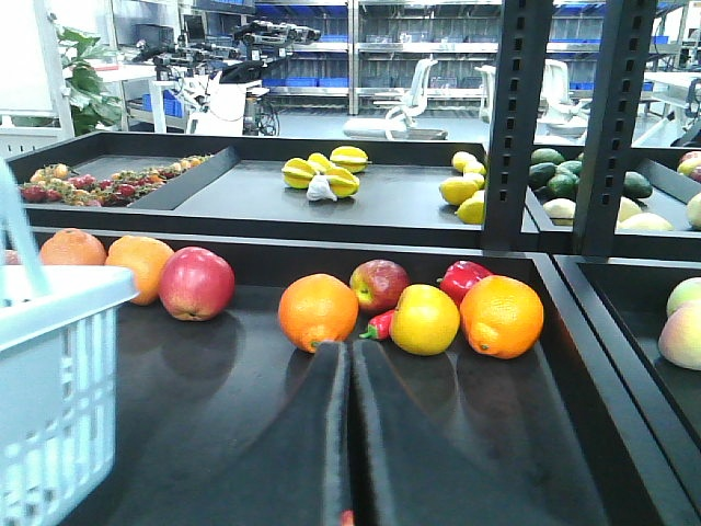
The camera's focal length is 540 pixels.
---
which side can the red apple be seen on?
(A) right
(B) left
B
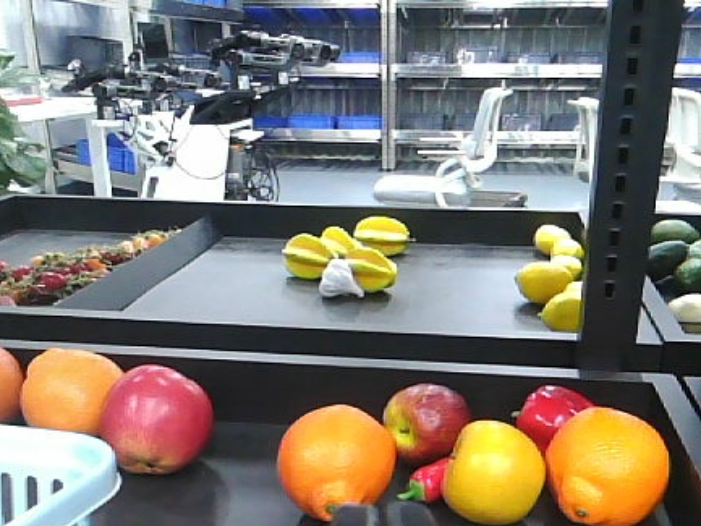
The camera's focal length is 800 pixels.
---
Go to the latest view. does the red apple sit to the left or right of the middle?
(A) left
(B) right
A
